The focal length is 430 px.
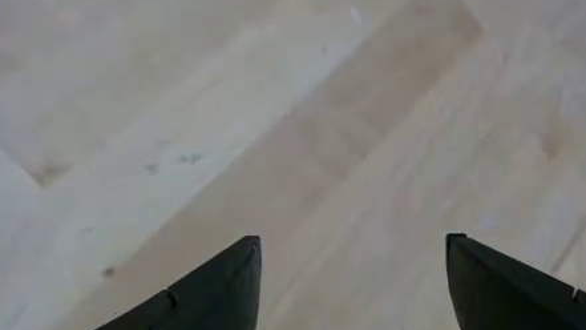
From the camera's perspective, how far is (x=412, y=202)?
242 millimetres

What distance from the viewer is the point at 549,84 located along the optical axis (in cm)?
28.4

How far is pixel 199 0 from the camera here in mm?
222

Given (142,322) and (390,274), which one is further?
(390,274)

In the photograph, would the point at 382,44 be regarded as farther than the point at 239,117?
Yes

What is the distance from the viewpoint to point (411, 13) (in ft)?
0.849

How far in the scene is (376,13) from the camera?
0.826ft

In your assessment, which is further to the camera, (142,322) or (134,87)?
(134,87)

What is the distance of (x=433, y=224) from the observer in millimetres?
245

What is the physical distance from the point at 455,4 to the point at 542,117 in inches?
3.74

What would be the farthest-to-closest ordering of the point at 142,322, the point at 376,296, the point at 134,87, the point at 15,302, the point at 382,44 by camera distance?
the point at 382,44 → the point at 376,296 → the point at 134,87 → the point at 15,302 → the point at 142,322

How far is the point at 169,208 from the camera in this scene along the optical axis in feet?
0.671

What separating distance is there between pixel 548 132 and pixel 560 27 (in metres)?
0.079

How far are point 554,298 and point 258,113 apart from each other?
0.567 feet

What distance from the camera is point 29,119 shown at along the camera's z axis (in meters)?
0.193

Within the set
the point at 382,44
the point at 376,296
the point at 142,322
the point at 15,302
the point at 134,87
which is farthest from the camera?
the point at 382,44

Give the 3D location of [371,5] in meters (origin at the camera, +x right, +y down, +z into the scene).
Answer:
(0.046, -0.093, 0.251)

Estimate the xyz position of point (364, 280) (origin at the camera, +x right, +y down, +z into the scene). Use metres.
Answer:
(0.039, 0.062, 0.228)

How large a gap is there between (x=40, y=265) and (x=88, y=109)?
71mm

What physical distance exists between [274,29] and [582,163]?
0.740 ft

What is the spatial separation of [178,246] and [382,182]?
0.369ft

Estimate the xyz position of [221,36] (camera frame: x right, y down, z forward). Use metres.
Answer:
(-0.036, -0.065, 0.223)

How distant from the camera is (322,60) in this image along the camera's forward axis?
0.237m
